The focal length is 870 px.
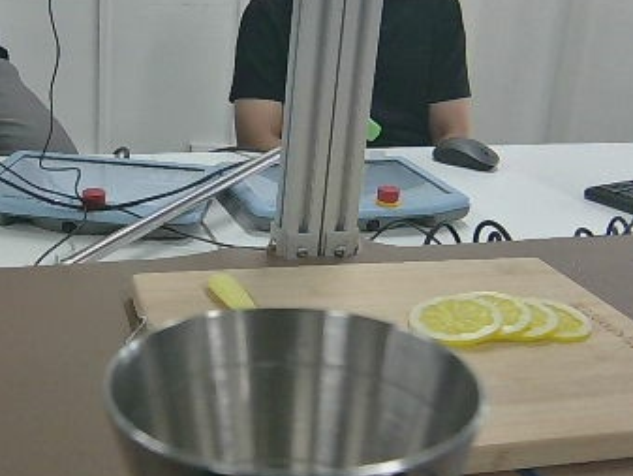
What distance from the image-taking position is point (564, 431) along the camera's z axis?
48.1 centimetres

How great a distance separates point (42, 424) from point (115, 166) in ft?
2.449

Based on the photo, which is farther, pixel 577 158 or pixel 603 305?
pixel 577 158

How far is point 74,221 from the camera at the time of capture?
98.6cm

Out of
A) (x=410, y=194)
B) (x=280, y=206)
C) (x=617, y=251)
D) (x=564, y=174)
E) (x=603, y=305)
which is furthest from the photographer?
(x=564, y=174)

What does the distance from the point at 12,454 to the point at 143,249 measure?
549 millimetres

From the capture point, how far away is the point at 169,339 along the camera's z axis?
0.427ft

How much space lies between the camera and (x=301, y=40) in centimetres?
64.2

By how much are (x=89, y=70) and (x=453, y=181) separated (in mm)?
1475

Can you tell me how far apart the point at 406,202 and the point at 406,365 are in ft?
3.311

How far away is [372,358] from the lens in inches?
5.44

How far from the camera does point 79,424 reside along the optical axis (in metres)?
0.465

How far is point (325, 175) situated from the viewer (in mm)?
685

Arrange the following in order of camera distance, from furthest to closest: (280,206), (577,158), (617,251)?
1. (577,158)
2. (617,251)
3. (280,206)

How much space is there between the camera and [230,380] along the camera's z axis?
5.48 inches

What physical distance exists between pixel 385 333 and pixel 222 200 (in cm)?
103.3

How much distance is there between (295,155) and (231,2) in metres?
2.020

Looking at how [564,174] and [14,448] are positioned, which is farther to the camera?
[564,174]

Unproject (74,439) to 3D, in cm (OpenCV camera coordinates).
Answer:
(-12.7, 10.6, 45.1)

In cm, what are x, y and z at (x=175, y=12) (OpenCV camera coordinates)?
(-41.2, -66.4, 252.0)

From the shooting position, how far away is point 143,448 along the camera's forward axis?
0.331 feet

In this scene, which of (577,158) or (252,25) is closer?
(577,158)

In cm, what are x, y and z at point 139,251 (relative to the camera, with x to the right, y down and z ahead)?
(-19.8, 1.5, 96.8)
